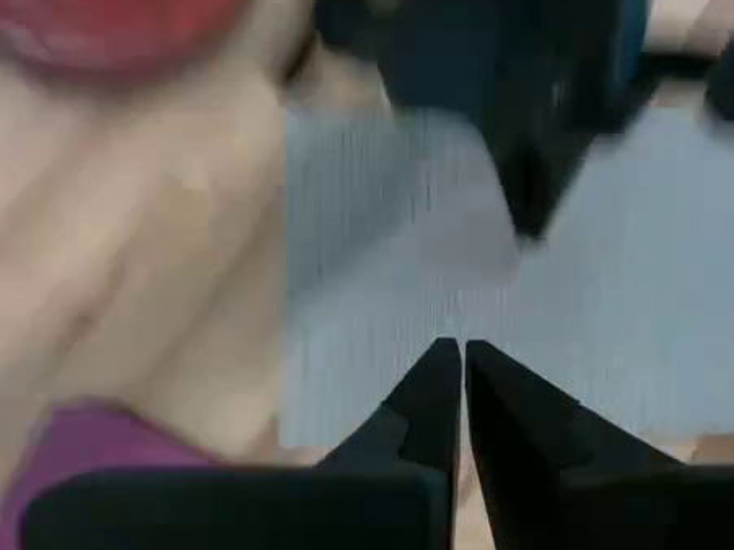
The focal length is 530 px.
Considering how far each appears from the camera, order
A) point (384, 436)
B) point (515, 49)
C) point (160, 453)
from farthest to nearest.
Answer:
1. point (160, 453)
2. point (515, 49)
3. point (384, 436)

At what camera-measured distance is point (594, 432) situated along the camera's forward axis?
6.4 centimetres

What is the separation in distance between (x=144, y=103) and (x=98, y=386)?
0.201m

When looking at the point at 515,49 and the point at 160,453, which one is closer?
the point at 515,49

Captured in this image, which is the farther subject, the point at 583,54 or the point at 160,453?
the point at 160,453

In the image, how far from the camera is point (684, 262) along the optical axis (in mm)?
386

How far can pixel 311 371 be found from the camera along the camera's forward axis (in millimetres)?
375

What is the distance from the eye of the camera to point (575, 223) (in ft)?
1.274

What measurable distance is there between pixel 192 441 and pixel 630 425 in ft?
1.028

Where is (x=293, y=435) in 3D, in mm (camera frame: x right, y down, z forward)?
(-50, 110, 370)

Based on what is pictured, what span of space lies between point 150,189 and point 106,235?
4.3cm

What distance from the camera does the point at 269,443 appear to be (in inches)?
14.54

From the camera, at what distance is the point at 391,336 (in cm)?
37.8

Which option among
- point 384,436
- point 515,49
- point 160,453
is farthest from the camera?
point 160,453

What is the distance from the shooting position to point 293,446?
0.369 m

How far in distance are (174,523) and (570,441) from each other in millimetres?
45

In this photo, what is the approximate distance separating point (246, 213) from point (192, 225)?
0.038 metres

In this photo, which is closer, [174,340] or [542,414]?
[542,414]

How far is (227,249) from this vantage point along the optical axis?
0.383m

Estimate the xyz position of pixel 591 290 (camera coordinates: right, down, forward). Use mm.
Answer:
(170, 12, 383)

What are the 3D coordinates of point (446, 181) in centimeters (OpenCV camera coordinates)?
(6.0, -7.0, 39.0)

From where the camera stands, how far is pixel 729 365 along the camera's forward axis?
0.378 metres

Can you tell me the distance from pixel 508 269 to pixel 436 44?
251 mm
